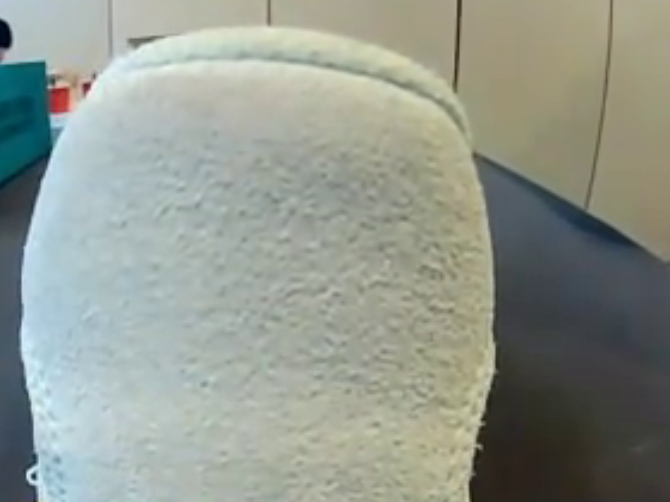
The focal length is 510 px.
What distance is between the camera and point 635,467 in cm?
16.0

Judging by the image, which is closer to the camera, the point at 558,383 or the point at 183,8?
the point at 558,383

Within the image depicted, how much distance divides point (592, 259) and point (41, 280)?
16.01 inches

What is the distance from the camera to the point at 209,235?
1.82 inches

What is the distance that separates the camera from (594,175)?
2334mm

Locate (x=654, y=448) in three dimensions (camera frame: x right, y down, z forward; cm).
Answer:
(13.9, 7.5, 17.1)

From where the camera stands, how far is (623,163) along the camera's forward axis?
2.305m

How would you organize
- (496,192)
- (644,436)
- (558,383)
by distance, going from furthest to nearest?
(496,192), (558,383), (644,436)

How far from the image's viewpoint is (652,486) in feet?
0.493

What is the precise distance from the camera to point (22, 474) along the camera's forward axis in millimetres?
130

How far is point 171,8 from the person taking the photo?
2.083m

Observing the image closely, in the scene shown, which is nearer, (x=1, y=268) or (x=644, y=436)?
(x=644, y=436)

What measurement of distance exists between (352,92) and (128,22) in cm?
250.8

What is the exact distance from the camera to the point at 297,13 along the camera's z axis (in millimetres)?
2068

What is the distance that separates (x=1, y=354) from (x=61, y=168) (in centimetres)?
19.4

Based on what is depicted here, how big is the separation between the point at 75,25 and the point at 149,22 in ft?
1.291

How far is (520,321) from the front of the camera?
264 millimetres

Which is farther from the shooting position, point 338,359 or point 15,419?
point 15,419

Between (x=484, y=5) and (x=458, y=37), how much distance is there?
0.204 m

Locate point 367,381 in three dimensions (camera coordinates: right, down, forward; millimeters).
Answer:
(3, 13, 50)

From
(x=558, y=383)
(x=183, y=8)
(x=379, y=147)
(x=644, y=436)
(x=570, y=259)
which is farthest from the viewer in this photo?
(x=183, y=8)

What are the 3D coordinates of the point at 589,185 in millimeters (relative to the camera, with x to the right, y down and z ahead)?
(1311, -365, 2352)

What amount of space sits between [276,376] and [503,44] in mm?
2406
